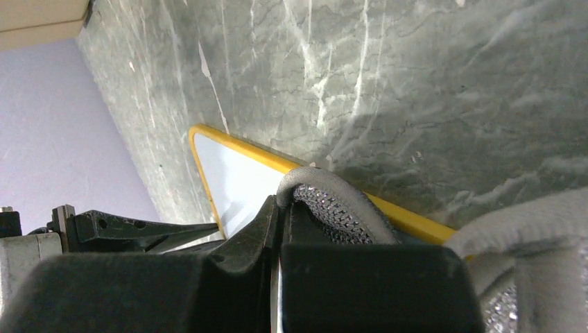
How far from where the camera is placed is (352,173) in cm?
12.1

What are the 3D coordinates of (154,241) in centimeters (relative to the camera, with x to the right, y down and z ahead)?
(-12.1, 6.4, 25.0)

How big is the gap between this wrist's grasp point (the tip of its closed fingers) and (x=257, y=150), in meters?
0.037

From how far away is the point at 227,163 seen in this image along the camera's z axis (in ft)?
0.677

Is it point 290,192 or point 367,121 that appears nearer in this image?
point 367,121

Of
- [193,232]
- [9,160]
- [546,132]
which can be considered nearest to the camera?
[546,132]

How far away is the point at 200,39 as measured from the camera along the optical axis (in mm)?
171

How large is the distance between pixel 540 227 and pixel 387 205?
4.9 cm

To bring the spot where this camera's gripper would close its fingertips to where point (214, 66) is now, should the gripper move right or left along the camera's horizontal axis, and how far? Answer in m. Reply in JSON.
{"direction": "left", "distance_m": 0.043}

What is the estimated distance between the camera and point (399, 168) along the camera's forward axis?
10.2 cm

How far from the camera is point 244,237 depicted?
0.296 ft

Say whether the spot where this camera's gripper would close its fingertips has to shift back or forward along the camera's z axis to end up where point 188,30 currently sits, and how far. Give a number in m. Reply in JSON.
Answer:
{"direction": "forward", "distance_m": 0.029}

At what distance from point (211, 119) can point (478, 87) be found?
172mm

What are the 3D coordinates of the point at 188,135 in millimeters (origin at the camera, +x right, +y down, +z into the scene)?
(-89, -24, 242)

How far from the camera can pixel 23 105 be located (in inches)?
19.98

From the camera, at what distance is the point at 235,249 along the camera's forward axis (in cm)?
8.0

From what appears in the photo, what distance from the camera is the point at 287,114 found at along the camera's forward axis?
13.8cm

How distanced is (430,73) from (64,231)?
0.239 meters

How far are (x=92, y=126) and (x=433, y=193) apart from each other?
65.6 cm

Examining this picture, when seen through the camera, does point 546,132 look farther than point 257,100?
No

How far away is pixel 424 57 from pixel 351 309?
7.2 centimetres

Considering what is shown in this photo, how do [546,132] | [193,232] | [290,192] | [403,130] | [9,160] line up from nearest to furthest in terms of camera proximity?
[546,132]
[403,130]
[290,192]
[193,232]
[9,160]

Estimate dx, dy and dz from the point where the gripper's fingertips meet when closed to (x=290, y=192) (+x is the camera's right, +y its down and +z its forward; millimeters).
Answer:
(2, -7, -20)

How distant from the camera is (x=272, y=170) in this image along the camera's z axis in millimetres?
162

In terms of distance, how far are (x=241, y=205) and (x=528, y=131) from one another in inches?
7.33

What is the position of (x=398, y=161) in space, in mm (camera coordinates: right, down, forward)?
(33, -1, 101)

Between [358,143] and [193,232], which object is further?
[193,232]
